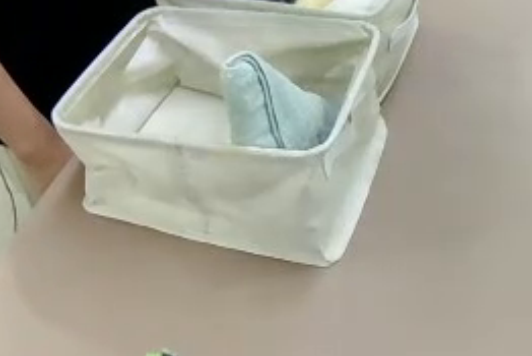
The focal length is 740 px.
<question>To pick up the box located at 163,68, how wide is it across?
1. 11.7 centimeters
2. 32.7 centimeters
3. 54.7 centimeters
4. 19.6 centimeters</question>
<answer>2.</answer>
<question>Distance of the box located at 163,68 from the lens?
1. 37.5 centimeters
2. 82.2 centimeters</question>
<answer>2.</answer>
